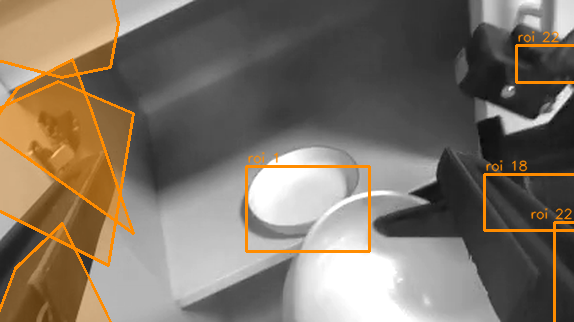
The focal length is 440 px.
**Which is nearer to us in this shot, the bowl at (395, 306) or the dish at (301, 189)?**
The bowl.

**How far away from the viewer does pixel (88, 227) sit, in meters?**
0.102 m.

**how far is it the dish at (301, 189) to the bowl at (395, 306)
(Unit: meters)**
0.274 m.

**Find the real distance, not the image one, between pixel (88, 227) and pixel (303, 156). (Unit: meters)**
0.502 m.

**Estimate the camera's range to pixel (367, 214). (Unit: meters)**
0.306 m.

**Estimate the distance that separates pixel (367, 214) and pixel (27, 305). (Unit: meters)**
0.254 m.

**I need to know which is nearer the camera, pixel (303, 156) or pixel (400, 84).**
Pixel (303, 156).

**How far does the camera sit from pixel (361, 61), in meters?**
0.759 m.

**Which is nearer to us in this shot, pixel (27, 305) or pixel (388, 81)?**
Pixel (27, 305).

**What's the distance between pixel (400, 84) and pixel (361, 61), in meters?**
0.094 m.

